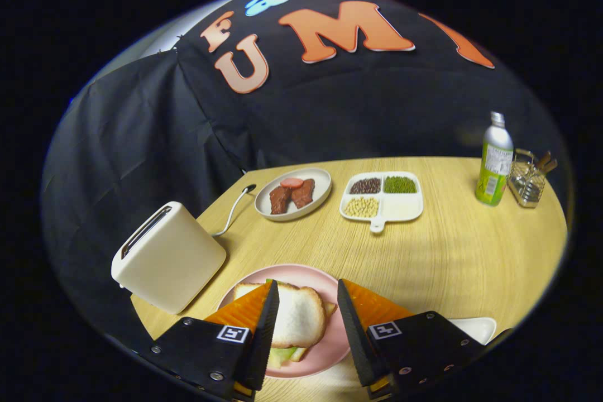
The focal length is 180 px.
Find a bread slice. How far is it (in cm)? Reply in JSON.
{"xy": [299, 328], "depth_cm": 15.3}
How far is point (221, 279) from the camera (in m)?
0.302
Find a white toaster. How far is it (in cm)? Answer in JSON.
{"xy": [168, 260], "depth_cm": 22.4}
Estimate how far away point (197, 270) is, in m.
0.271
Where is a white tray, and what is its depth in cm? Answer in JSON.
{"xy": [398, 204], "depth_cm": 30.0}
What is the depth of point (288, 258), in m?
0.304
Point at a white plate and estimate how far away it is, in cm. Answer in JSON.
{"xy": [314, 173], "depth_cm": 50.2}
